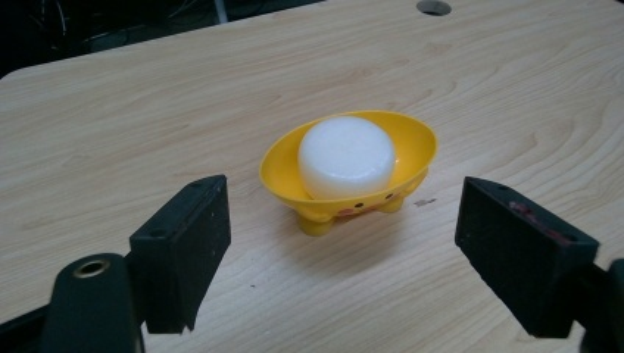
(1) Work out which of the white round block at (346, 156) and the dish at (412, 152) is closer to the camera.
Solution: the white round block
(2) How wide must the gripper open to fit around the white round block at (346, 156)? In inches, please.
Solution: ~2.5 inches
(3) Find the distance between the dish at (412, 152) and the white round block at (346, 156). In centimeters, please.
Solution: ~6.3 centimeters
